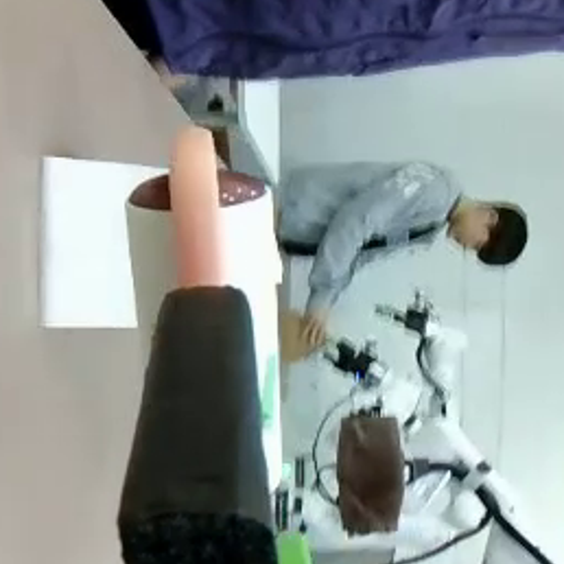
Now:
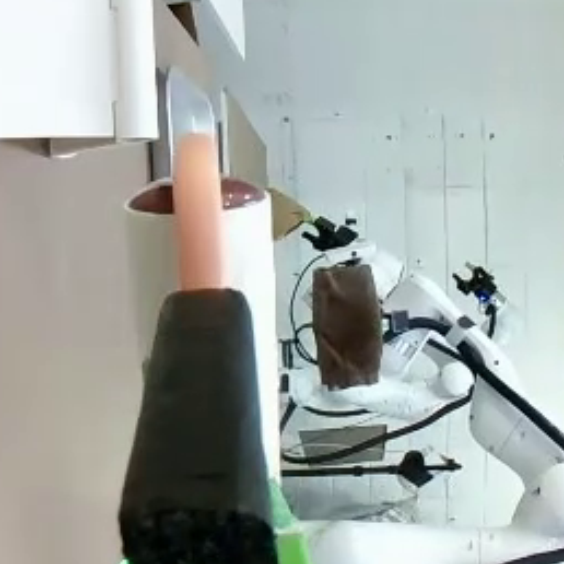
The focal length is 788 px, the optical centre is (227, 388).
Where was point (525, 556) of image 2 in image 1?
out of view
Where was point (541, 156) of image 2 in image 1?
[559, 281]
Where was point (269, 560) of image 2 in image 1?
on the gripper
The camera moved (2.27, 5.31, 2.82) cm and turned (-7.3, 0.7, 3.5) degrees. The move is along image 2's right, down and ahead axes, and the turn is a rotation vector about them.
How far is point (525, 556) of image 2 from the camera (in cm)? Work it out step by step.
In image 1: out of view, so can't triangulate
Depth ~ 110.3 cm
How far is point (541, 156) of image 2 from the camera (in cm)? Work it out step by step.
In image 1: (559, 281)
Lens distortion: too large to triangulate
Depth ~ 394.6 cm
